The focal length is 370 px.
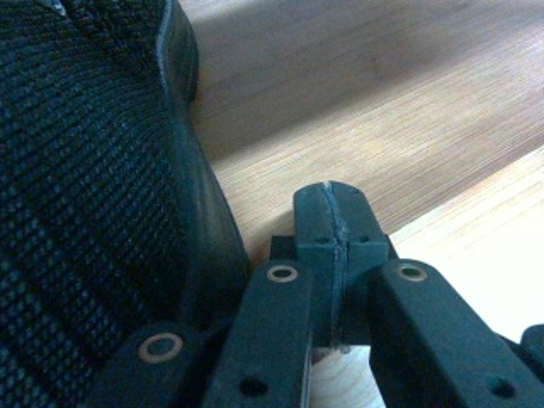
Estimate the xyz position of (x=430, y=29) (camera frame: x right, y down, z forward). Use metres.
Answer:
(0.076, -0.083, 0.171)

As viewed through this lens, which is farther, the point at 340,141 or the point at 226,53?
the point at 226,53

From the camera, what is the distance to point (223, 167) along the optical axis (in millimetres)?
138

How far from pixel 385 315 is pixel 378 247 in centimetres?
1.3

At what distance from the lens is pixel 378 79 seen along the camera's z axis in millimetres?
156

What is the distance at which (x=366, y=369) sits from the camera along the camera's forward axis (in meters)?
0.095

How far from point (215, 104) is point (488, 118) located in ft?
0.361

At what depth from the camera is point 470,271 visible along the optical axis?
0.357ft

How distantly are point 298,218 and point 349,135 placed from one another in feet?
0.225

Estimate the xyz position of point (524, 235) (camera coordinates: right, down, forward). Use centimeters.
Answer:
(8.0, 1.0, 11.2)

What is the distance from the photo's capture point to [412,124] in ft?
0.458

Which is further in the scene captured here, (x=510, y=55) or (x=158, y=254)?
(x=510, y=55)

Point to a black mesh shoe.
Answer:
[58,196]

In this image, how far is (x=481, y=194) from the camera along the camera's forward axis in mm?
114

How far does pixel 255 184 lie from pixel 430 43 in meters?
0.109

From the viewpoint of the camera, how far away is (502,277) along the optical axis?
10.7 centimetres

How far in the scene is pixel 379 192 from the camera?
0.407 feet

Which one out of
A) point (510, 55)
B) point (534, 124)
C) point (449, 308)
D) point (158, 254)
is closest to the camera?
point (449, 308)
